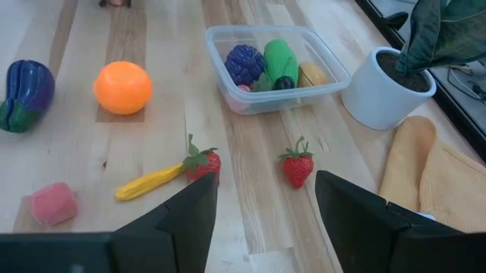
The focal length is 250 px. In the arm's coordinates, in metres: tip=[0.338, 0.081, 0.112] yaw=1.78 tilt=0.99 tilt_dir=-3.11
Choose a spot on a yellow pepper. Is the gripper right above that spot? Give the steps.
Yellow pepper: at (146, 183)
Going straight down, the gripper lands at: (216, 241)
Offset right in the image ≈ -0.067 m
Offset up in the image ≈ 0.043 m
Image right, in the arm's axes = (cos(yaw), sin(yaw)) = (cos(1.78), sin(1.78)) = (-0.208, 0.978)
Image up, in the arm's axes = (-sin(yaw), cos(yaw)) = (-0.978, -0.208)
Move = offset right · image right + offset up · image up = -0.067 · (-0.208, 0.978) + 0.043 · (-0.978, -0.208) = (-0.028, -0.074) m
Goal = tip + move = (0.338, 0.081) + (-0.028, -0.074) = (0.310, 0.007) m
Distance to move = √((-0.028)² + (-0.074)²) = 0.079 m
Lined up (within 0.02 m)? 0.079 ≥ 0.02, so no
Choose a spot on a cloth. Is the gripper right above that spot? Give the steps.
Cloth: at (434, 178)
Going straight down, the gripper lands at: (216, 241)
Offset right in the image ≈ 0.265 m
Offset up in the image ≈ 0.084 m
Image right, in the arm's axes = (cos(yaw), sin(yaw)) = (cos(1.78), sin(1.78)) = (-0.208, 0.978)
Image up, in the arm's axes = (-sin(yaw), cos(yaw)) = (-0.978, -0.208)
Move = offset right · image right + offset up · image up = 0.265 · (-0.208, 0.978) + 0.084 · (-0.978, -0.208) = (-0.137, 0.242) m
Goal = tip + move = (0.338, 0.081) + (-0.137, 0.242) = (0.201, 0.323) m
Distance to move = √((-0.137)² + 0.242²) = 0.278 m
Lined up (within 0.02 m)? 0.278 ≥ 0.02, so no
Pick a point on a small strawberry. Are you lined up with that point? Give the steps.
Small strawberry: at (201, 162)
Going straight down, the gripper lands at: (216, 241)
Offset right in the image ≈ -0.022 m
Offset up in the image ≈ 0.060 m
Image right, in the arm's axes = (cos(yaw), sin(yaw)) = (cos(1.78), sin(1.78)) = (-0.208, 0.978)
Image up, in the arm's axes = (-sin(yaw), cos(yaw)) = (-0.978, -0.208)
Move = offset right · image right + offset up · image up = -0.022 · (-0.208, 0.978) + 0.060 · (-0.978, -0.208) = (-0.054, -0.034) m
Goal = tip + move = (0.338, 0.081) + (-0.054, -0.034) = (0.284, 0.047) m
Distance to move = √((-0.054)² + (-0.034)²) = 0.064 m
Lined up (within 0.02 m)? 0.064 ≥ 0.02, so no
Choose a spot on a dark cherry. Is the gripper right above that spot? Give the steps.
Dark cherry: at (284, 83)
Going straight down, the gripper lands at: (216, 241)
Offset right in the image ≈ 0.063 m
Offset up in the image ≈ 0.170 m
Image right, in the arm's axes = (cos(yaw), sin(yaw)) = (cos(1.78), sin(1.78)) = (-0.208, 0.978)
Image up, in the arm's axes = (-sin(yaw), cos(yaw)) = (-0.978, -0.208)
Move = offset right · image right + offset up · image up = 0.063 · (-0.208, 0.978) + 0.170 · (-0.978, -0.208) = (-0.179, 0.026) m
Goal = tip + move = (0.338, 0.081) + (-0.179, 0.026) = (0.159, 0.107) m
Distance to move = √((-0.179)² + 0.026²) = 0.181 m
Lined up (within 0.02 m)? 0.181 ≥ 0.02, so no
